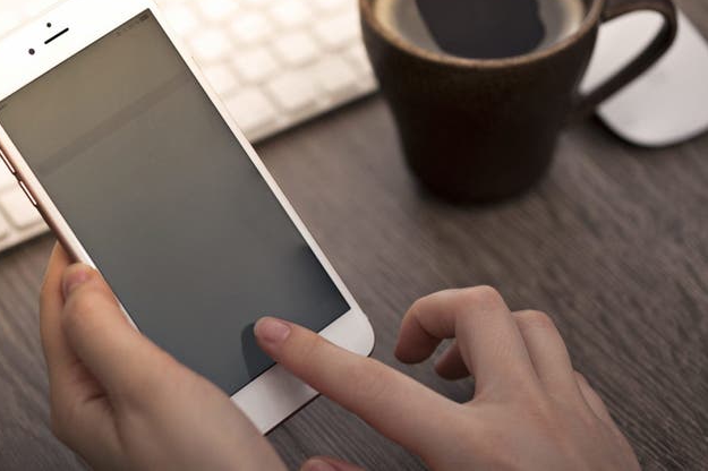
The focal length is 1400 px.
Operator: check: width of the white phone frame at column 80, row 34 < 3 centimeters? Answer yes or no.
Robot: No
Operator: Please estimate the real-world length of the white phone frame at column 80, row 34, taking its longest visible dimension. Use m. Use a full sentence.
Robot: The longest side of the white phone frame at column 80, row 34 is approximately 0.142 meters.
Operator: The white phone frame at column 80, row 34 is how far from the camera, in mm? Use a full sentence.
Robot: The white phone frame at column 80, row 34 sits 431 millimeters from the camera.
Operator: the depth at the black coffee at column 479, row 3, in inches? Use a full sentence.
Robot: The depth of the black coffee at column 479, row 3 is 18.0 inches.
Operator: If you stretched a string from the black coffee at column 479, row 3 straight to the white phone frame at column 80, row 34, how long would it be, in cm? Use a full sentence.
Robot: A straight line from the black coffee at column 479, row 3 to the white phone frame at column 80, row 34 would be 13.0 centimeters long.
